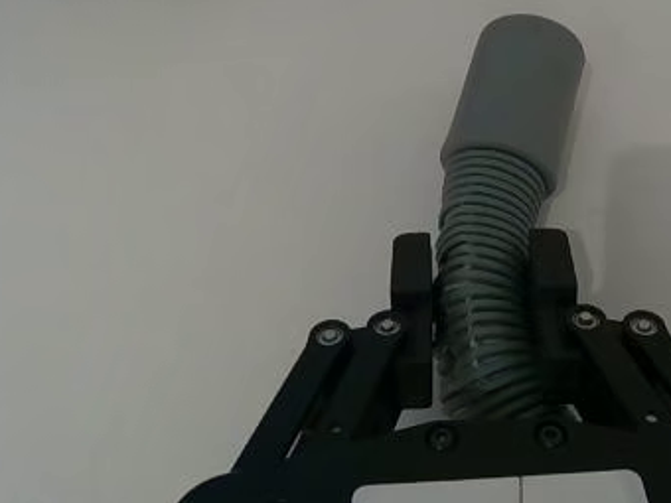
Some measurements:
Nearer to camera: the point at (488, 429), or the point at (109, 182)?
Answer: point at (488, 429)
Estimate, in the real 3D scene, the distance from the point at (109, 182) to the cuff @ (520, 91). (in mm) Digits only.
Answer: 114
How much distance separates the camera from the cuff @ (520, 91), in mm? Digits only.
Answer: 170
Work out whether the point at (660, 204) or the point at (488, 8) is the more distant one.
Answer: point at (488, 8)
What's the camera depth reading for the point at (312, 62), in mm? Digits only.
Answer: 216
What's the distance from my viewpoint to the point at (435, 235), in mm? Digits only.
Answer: 183
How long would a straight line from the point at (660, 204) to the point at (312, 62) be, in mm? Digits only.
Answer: 102
